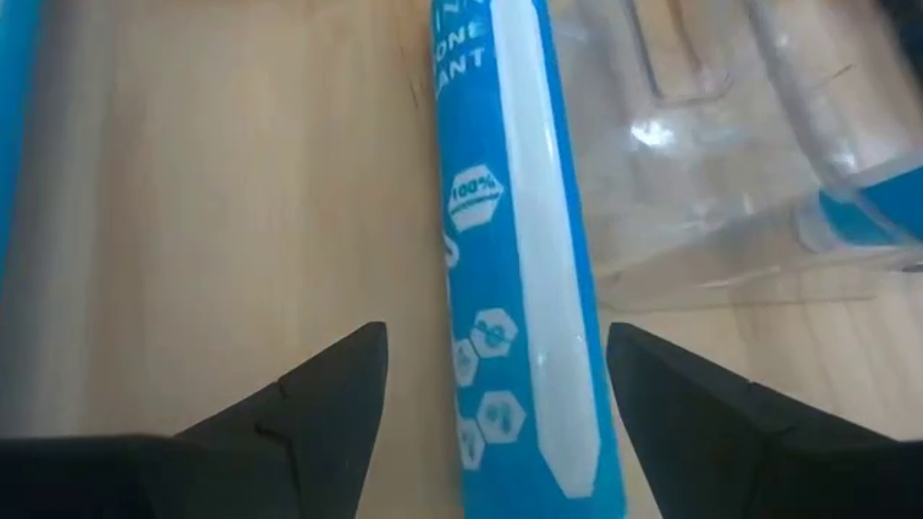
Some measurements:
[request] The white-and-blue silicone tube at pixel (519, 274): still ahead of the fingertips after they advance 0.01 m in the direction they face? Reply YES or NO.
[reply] YES
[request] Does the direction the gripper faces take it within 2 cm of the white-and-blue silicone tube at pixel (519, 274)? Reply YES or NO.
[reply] YES
